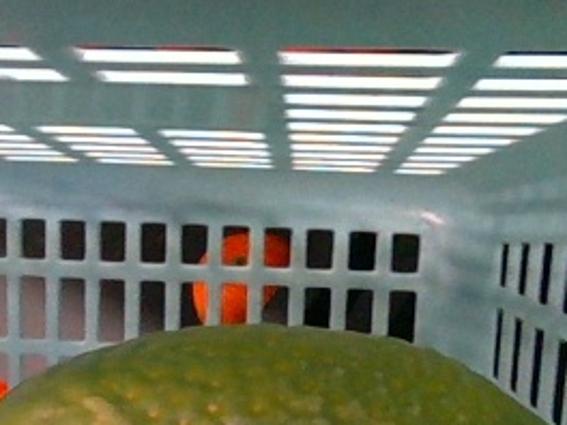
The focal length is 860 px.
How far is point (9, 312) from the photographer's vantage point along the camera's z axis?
0.292 metres

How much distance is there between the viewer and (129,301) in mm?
294

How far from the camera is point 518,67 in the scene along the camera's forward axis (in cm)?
12.0

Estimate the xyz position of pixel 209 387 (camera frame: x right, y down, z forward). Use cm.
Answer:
(-0.7, 1.7, 8.0)

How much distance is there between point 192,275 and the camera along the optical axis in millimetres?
294

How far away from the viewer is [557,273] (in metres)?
0.242

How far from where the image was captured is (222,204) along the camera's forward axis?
0.964ft

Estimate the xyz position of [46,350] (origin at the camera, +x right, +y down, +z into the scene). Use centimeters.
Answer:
(-8.5, 4.9, 29.5)

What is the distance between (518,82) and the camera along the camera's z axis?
13.0cm

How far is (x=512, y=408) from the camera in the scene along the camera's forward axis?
0.094 metres

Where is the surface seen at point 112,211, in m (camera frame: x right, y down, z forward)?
(-0.059, 0.000, 0.292)

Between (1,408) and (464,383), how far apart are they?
0.049 metres

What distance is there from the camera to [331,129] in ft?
0.622
